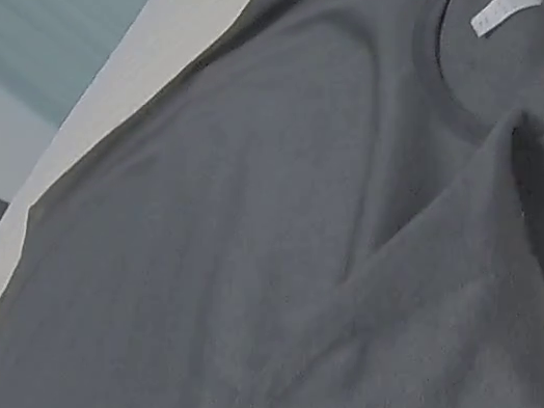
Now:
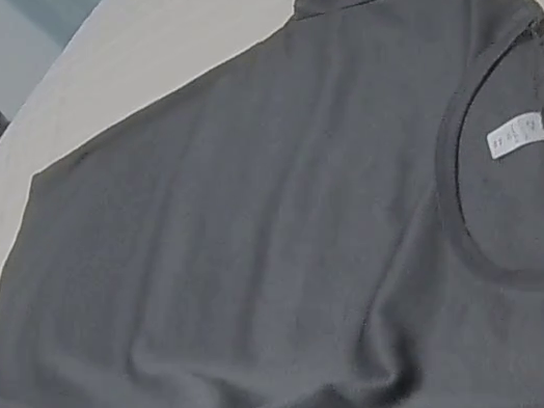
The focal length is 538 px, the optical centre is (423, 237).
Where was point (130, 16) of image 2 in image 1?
[106, 92]
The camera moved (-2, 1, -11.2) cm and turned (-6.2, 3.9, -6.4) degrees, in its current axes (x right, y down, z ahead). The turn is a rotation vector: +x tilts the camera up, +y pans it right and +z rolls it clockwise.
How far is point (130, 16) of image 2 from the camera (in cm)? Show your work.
In image 1: (106, 92)
Lens distortion: too large to triangulate
Depth ≈ 82.1 cm
